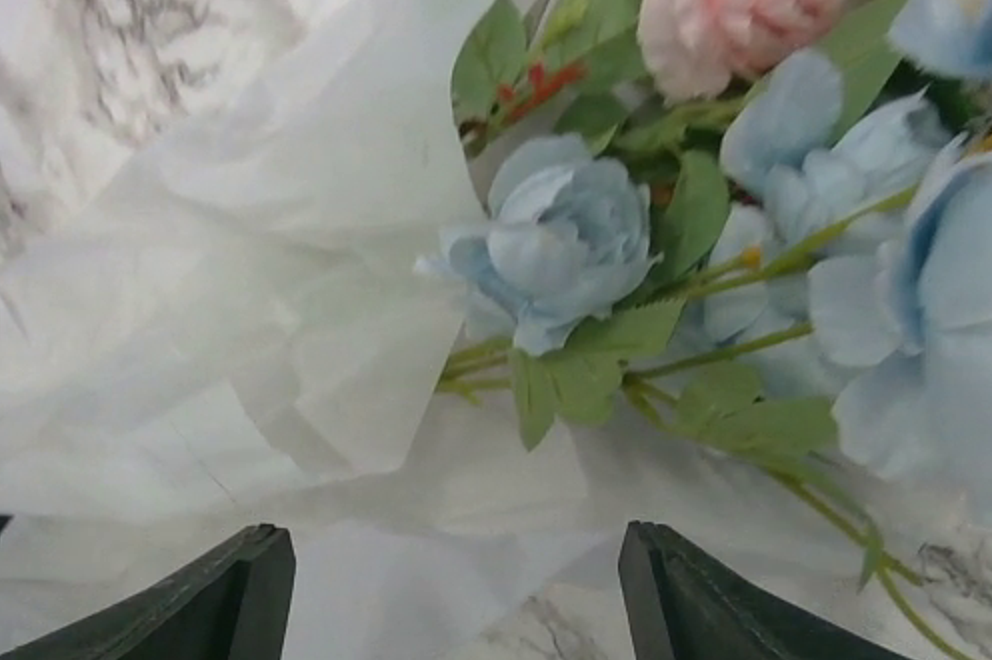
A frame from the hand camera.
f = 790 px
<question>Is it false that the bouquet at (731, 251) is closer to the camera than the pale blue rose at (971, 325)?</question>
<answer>yes</answer>
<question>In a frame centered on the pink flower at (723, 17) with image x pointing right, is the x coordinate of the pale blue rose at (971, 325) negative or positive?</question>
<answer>positive</answer>
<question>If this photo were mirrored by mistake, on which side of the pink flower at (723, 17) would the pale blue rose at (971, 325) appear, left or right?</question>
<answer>left</answer>
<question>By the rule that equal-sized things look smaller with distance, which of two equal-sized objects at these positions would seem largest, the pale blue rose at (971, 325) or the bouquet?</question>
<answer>the pale blue rose</answer>
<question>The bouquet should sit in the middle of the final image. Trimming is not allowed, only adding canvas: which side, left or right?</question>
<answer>right</answer>
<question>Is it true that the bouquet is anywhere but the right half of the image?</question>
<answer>no</answer>
